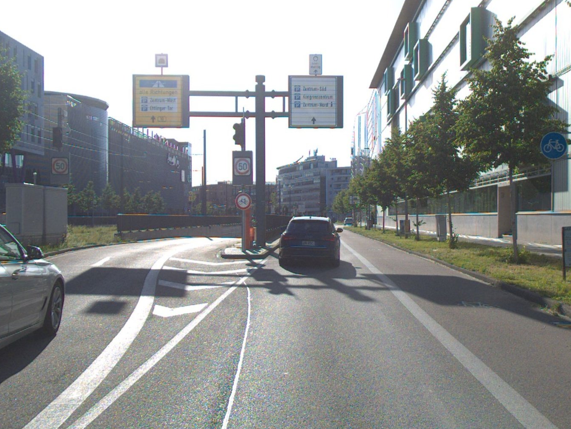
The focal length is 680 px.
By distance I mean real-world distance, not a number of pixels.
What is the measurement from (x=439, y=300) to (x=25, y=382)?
7.97 metres

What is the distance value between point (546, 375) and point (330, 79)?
85.3ft

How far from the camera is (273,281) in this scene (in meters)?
15.5

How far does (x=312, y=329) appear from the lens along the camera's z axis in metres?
9.32

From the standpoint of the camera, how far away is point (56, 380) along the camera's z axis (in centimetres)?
645

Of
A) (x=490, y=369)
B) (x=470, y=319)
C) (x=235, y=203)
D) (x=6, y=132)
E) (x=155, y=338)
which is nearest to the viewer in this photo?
(x=490, y=369)

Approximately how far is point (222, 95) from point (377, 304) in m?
21.9

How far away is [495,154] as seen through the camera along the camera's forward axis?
20624 millimetres

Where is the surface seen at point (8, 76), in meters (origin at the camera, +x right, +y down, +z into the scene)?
(-8.50, -4.05, 21.77)

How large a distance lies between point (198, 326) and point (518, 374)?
445 centimetres

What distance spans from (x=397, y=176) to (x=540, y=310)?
1156 inches

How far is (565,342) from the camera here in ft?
27.9

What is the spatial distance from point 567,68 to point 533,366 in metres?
24.9

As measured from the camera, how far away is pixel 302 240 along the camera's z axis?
19.4 metres

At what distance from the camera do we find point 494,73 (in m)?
19.4

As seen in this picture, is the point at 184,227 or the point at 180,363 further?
the point at 184,227

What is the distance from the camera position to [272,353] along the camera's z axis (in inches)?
300

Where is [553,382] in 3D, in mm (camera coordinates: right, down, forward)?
(2570, 1533, 6388)

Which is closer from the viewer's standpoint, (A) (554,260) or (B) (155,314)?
(B) (155,314)

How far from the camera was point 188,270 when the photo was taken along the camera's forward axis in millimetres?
18274

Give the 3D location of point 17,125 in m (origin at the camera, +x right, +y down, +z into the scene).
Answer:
(-8.18, -2.60, 21.67)

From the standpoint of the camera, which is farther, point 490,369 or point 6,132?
point 6,132

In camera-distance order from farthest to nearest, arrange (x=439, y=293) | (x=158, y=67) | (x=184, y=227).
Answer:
1. (x=184, y=227)
2. (x=158, y=67)
3. (x=439, y=293)
